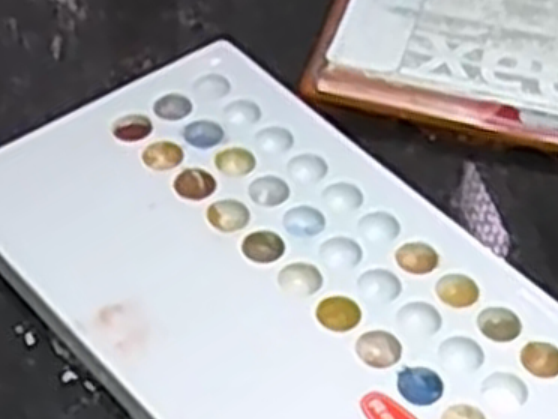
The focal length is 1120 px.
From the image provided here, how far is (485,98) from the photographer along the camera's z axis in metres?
0.315

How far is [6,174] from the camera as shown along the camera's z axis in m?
0.294

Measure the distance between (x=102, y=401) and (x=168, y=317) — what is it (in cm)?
2.5

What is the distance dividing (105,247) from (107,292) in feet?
0.048

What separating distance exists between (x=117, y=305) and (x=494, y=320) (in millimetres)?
89

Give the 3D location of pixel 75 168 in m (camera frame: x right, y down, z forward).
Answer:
(-0.052, -0.010, 0.295)

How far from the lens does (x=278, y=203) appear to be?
290mm

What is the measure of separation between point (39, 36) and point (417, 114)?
11.8cm

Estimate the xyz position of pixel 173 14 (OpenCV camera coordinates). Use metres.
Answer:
(-0.033, -0.061, 0.360)

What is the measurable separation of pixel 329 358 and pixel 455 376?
0.096 ft

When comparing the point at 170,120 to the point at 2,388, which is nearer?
the point at 2,388

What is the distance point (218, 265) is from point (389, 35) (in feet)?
0.315

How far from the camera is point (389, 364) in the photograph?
25.7cm

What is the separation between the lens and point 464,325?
264 mm

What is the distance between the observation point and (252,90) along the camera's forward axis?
0.314 meters

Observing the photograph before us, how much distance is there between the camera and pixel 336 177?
0.296 metres

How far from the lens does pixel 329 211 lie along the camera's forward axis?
288mm

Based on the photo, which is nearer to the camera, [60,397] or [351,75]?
[60,397]

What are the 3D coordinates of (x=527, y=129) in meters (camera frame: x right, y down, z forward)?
(0.070, -0.022, 0.313)

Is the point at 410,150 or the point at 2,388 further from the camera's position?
the point at 410,150

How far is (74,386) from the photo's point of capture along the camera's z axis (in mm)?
263
